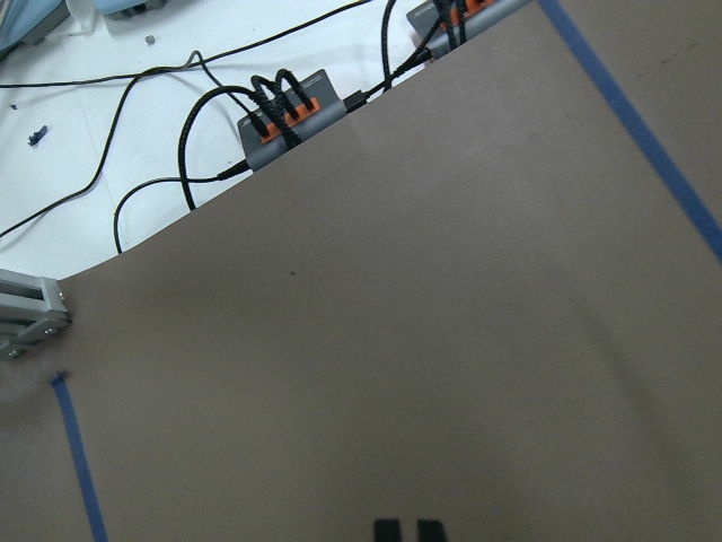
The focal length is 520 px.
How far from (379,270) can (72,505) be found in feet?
0.838

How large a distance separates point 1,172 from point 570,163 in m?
0.590

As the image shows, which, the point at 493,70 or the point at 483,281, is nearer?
the point at 483,281

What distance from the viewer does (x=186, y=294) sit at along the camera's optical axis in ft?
1.150

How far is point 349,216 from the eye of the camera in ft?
1.079

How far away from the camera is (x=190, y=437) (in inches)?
12.92

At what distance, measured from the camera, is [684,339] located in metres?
0.262

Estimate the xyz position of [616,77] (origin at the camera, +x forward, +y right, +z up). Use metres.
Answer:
(0.299, 0.146, 0.110)

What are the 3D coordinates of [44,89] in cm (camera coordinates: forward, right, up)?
(58.3, -35.6, 20.1)

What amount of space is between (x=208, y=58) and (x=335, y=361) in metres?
0.369

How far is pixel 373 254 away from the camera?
1.047ft

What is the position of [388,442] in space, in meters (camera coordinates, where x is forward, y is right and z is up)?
(0.293, 0.015, -0.097)

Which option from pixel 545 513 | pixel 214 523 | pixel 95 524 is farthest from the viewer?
pixel 95 524

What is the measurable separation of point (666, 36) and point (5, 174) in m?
0.632

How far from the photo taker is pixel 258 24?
0.515 m

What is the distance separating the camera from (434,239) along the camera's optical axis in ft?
1.017

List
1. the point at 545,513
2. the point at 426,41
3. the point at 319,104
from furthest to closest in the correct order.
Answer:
1. the point at 319,104
2. the point at 426,41
3. the point at 545,513

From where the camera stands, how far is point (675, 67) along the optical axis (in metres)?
0.291

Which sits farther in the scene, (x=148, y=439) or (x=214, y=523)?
(x=148, y=439)

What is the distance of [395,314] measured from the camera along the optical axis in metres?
0.307

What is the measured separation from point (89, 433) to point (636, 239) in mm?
360

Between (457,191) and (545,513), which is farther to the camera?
(457,191)

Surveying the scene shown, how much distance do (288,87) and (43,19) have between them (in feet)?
1.092
